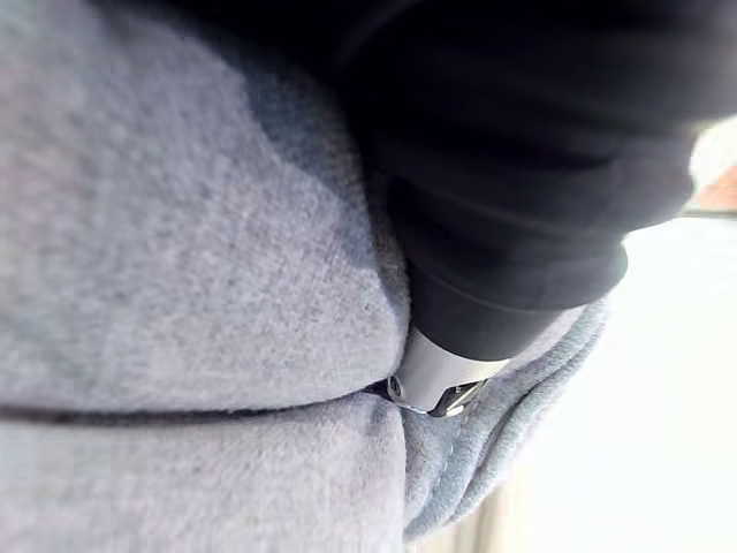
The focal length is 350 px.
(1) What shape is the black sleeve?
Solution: The black sleeve is roughly cylindrical, with ridges around it.
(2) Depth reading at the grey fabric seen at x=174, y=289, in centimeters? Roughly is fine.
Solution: approx. 5 cm
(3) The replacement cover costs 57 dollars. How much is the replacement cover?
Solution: The replacement cover costs 57 dollars.
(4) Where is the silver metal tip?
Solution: The silver metal tip is next to the grey fabric, at the end of the black part.
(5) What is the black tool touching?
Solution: It is touching soft grey fabric.
